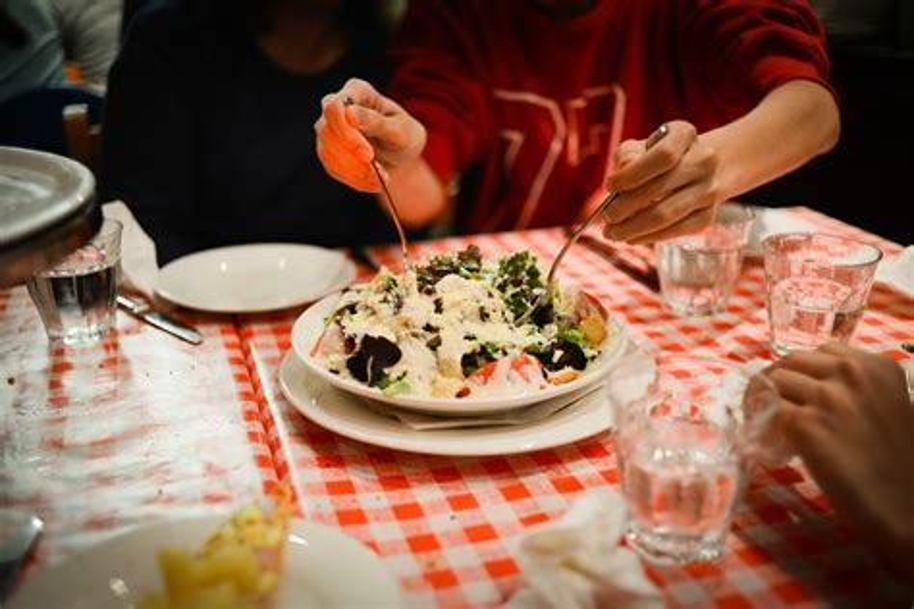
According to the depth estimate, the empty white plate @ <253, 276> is 115 centimeters from the camera.
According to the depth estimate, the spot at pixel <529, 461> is 85 centimeters from the camera.
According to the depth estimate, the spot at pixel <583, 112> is 146 centimeters from the camera.
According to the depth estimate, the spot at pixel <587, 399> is 89 centimeters from the camera.
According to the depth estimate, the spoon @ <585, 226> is 97 centimeters from the camera.
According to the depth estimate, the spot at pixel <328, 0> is 152 centimeters from the camera.
